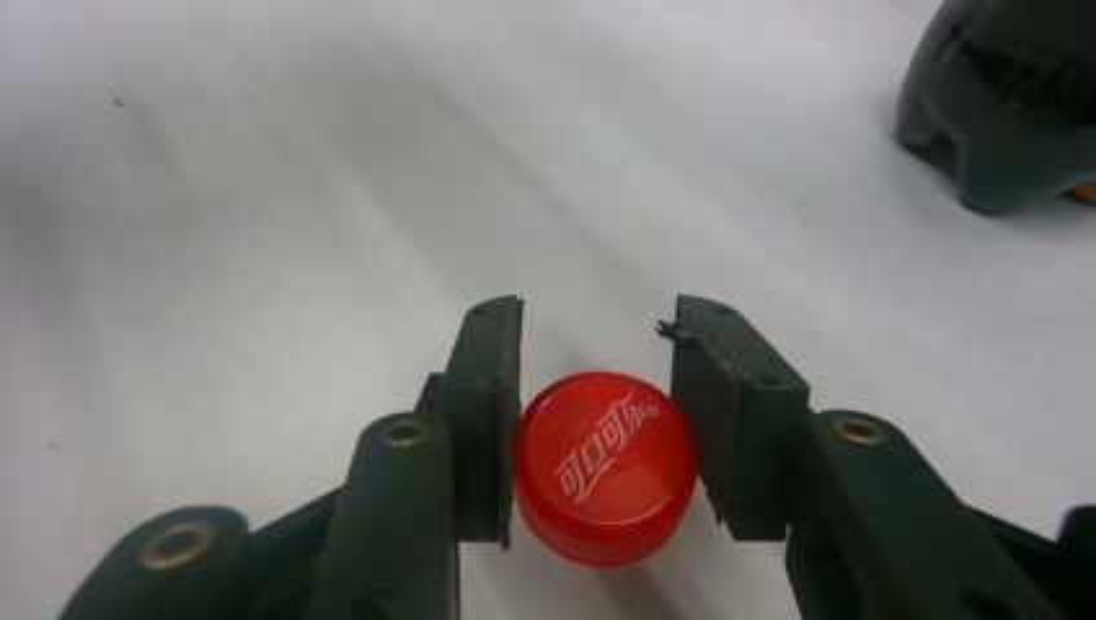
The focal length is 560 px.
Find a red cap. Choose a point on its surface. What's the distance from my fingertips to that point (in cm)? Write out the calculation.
Where the fingertips would meet: at (591, 342), depth: about 11.2 cm
Red cap: at (603, 468), depth: about 7.2 cm
Ahead = object depth - fingertip depth = 7.2 - 11.2 = -4.0 cm
Right of the fingertips: about -0.2 cm
Down from the fingertips: about 1.4 cm
Total distance = sqrt(ahead^2 + right^2 + down^2) = sqrt((-4.0)^2 + (-0.2)^2 + 1.4^2) = 4.2 cm
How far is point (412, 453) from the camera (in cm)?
6.3
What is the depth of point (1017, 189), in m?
0.13
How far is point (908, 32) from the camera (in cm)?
17.5
